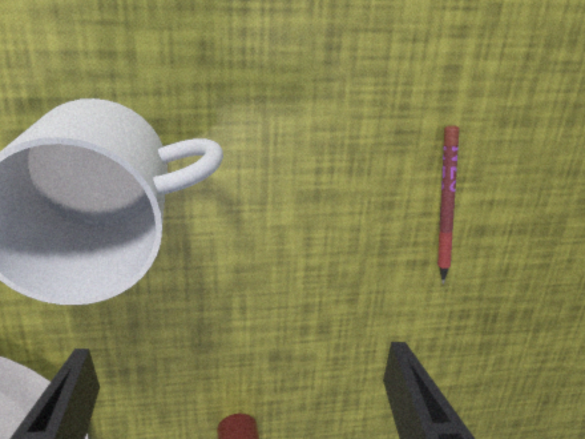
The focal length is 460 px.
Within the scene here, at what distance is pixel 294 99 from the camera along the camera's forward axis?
0.297 meters

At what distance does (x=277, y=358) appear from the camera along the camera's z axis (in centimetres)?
38.9

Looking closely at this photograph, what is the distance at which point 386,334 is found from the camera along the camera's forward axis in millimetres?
403

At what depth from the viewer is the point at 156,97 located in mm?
277

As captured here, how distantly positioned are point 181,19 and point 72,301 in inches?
6.70

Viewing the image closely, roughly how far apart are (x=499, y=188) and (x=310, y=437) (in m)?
0.276

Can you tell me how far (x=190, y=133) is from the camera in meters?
0.291

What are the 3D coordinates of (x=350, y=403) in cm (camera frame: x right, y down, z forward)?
(5.1, 16.6, 43.1)

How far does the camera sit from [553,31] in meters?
0.316

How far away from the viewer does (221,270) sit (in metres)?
0.341

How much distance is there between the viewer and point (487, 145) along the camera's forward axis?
0.344m

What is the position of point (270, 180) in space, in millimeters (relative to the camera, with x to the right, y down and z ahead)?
(-16, -28, 318)
